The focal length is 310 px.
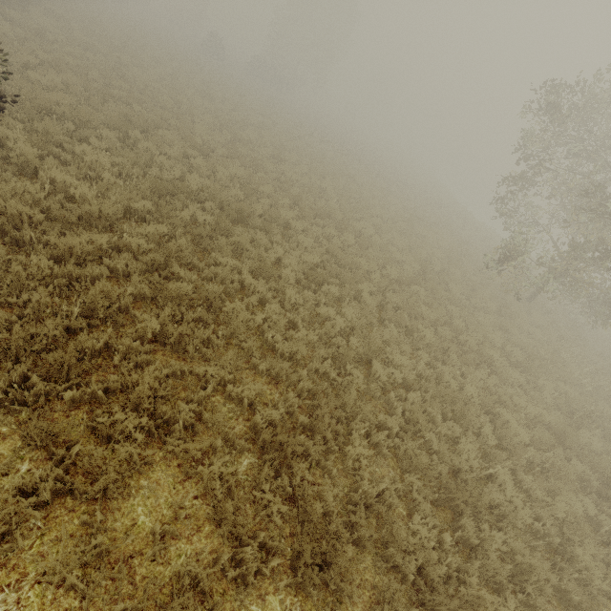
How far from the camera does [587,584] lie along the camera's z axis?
5.33 meters

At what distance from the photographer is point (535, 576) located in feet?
16.4

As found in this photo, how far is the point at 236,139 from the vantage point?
16156 millimetres

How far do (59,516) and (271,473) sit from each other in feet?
7.65

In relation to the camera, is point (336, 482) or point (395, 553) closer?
point (395, 553)

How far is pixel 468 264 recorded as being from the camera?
1811 cm

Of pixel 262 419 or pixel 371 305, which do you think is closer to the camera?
pixel 262 419

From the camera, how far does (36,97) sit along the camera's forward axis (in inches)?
386

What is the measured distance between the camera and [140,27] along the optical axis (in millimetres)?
29984

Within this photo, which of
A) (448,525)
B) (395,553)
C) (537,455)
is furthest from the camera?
(537,455)

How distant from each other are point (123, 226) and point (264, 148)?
12001 mm

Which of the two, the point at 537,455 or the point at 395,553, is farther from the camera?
the point at 537,455

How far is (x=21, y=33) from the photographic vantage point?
1345cm

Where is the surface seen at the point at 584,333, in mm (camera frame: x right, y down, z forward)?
(16525, 1667, 18078)

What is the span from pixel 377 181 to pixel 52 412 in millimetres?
24644

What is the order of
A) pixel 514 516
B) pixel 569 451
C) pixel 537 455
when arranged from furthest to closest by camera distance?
pixel 569 451
pixel 537 455
pixel 514 516

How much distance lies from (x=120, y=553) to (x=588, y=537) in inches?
322

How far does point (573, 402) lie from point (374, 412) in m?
8.40

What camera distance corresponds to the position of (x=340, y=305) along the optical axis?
900 centimetres

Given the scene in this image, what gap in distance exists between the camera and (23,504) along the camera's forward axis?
2773mm

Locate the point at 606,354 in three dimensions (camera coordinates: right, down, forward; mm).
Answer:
(16021, 2615, 16250)

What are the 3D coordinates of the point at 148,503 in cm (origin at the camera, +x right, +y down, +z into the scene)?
(-190, 239, 369)

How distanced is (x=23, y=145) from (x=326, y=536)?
32.3 feet
